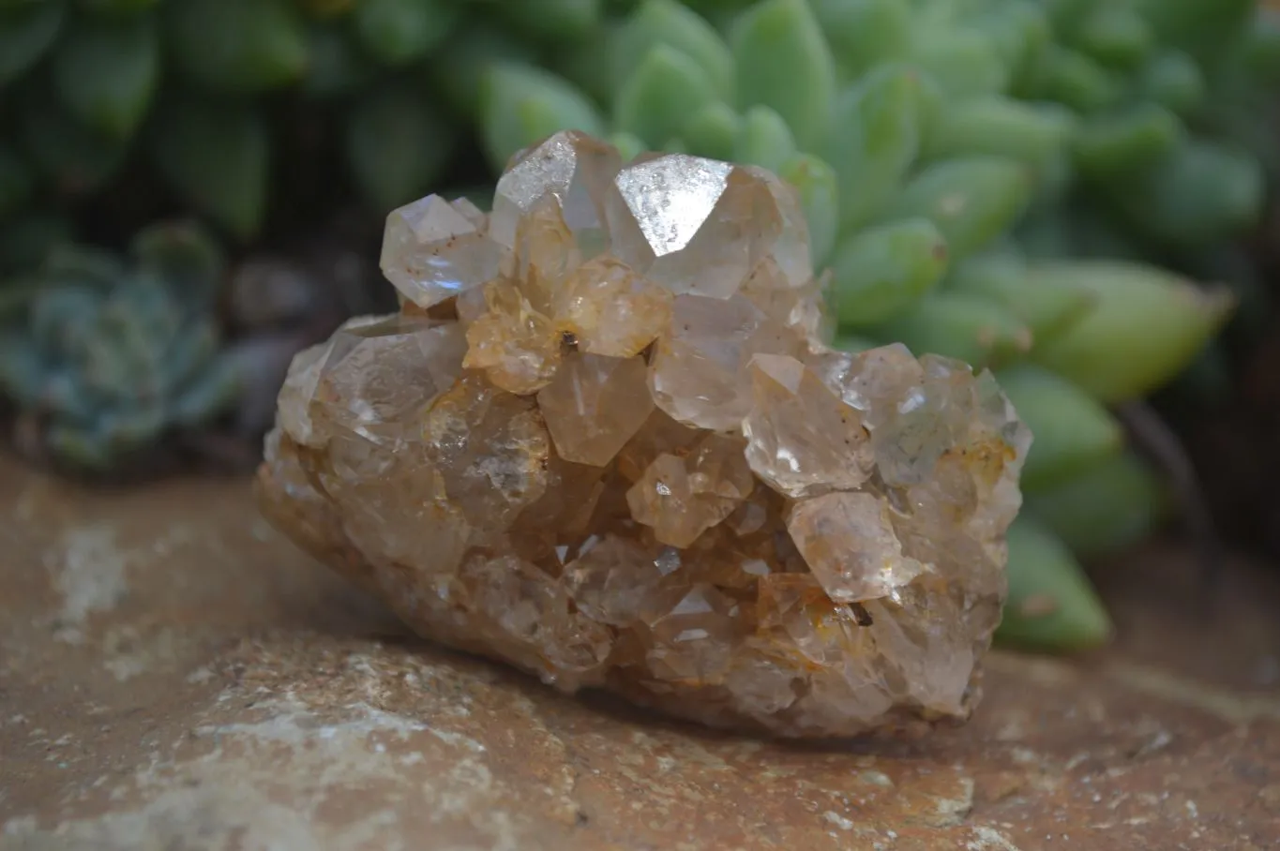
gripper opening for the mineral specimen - 7 centimetres
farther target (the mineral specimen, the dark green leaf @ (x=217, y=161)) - the dark green leaf
